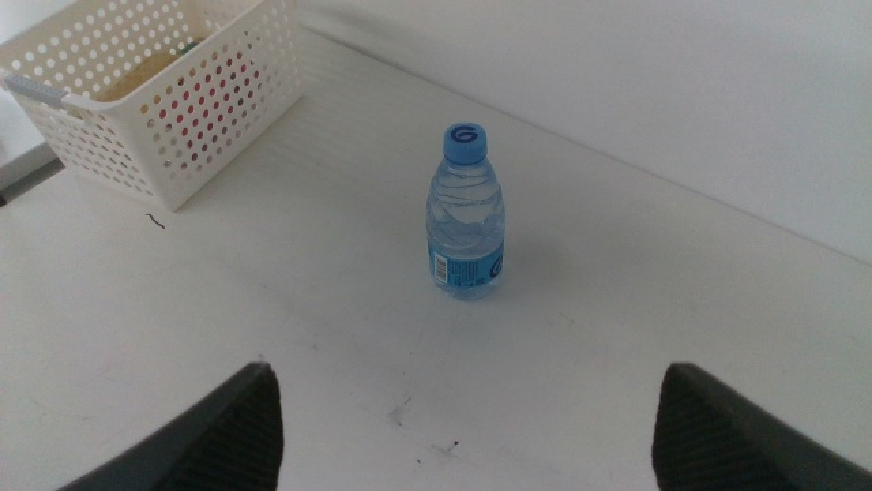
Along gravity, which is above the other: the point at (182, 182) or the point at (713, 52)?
the point at (713, 52)

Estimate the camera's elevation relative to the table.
0.461 m

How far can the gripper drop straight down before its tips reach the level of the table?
0.350 m

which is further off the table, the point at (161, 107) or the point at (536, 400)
the point at (161, 107)

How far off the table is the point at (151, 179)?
0.065 m

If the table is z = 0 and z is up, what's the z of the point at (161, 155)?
0.081 m

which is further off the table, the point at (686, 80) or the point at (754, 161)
the point at (686, 80)

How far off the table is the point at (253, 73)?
0.088 m

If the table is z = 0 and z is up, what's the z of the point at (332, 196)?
0.000 m

